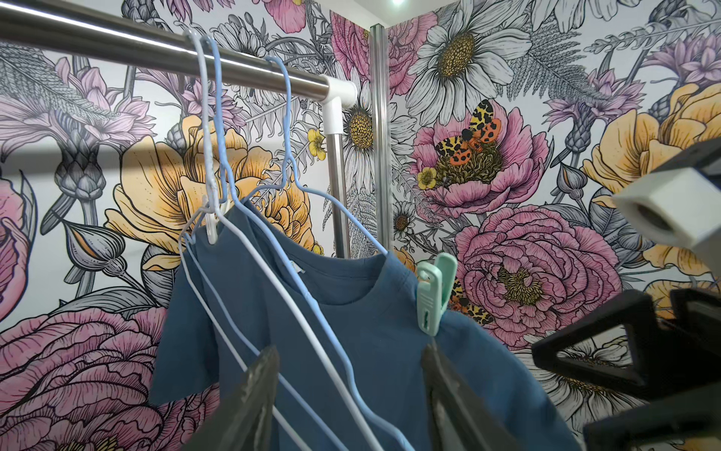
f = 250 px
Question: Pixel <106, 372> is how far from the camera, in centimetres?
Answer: 31.4

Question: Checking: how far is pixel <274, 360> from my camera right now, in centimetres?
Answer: 9.0

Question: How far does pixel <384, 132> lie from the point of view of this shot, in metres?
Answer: 0.750

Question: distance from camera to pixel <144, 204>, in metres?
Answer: 0.336

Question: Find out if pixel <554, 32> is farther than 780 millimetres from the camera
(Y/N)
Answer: N.

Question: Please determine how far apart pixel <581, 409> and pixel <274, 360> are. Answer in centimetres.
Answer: 86.9

